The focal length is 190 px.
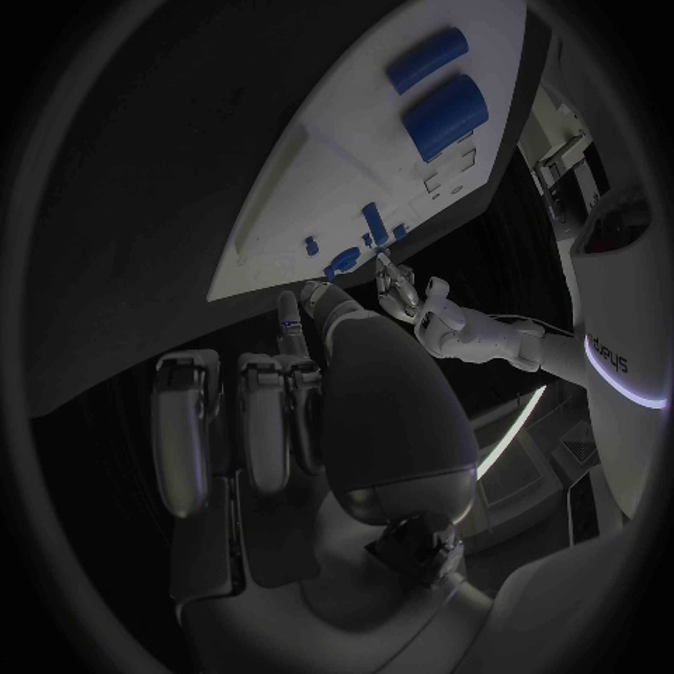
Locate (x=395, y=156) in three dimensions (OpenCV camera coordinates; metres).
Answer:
(0.060, -0.139, 0.145)

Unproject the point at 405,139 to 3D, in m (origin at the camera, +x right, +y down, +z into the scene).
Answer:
(0.064, -0.140, 0.125)

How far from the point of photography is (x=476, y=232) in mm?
1046

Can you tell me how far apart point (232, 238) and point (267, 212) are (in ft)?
0.162

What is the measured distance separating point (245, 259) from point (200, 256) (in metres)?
0.052

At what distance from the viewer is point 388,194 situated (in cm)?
18.4

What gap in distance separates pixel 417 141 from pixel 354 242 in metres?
0.218

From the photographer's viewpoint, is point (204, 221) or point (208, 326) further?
point (208, 326)

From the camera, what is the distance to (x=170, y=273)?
0.468ft

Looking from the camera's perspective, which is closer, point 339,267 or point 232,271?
point 232,271

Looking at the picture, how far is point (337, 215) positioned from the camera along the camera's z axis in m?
0.183

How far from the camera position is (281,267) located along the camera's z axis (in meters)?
0.268

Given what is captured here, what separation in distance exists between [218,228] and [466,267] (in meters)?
1.433

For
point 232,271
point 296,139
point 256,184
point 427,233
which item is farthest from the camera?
point 427,233

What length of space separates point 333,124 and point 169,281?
0.194 m

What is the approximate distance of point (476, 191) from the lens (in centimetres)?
30.5

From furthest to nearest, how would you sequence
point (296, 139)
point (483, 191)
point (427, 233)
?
point (427, 233) > point (483, 191) > point (296, 139)

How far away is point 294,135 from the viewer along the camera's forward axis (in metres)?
0.089

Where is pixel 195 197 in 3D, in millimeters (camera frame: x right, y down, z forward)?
(-97, -79, 98)

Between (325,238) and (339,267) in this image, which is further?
(339,267)

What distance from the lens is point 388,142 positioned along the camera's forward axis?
12.4cm

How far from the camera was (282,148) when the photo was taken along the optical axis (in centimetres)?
9.6

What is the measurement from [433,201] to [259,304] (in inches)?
14.67
